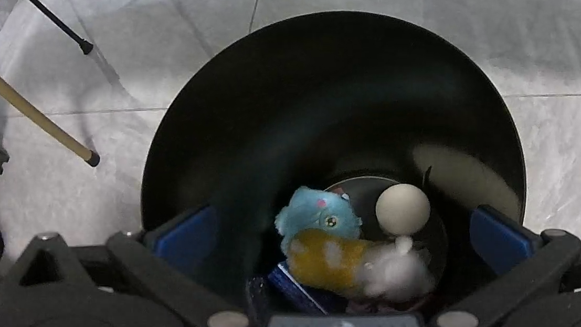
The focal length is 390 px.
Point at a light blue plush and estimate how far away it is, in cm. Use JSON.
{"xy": [320, 212], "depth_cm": 38.5}
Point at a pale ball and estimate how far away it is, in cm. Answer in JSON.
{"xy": [403, 208], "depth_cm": 42.1}
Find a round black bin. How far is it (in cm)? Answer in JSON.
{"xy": [334, 62], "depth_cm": 28.8}
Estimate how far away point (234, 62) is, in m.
0.258
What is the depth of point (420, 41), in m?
0.240
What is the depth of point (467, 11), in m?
0.592
